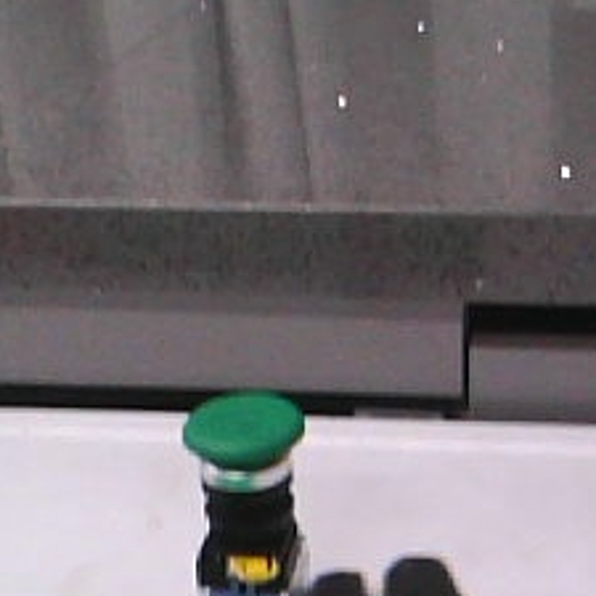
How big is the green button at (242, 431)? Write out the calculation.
Real size ≈ 3.7 cm
Edge pixels: (184, 431), (303, 431)
Size in pixels = 303 − 184 = 119 px
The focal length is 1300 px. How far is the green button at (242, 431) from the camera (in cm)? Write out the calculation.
Depth = focal length × real size / size in pixels = 1300 × 3.7 / 119 = 40.4 cm
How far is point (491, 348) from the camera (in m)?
0.555
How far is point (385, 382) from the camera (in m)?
0.571
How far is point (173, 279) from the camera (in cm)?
54.1
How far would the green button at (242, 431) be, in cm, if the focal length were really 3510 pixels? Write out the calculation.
Depth = focal length × real size / size in pixels = 3510 × 3.7 / 119 = 109.1 cm
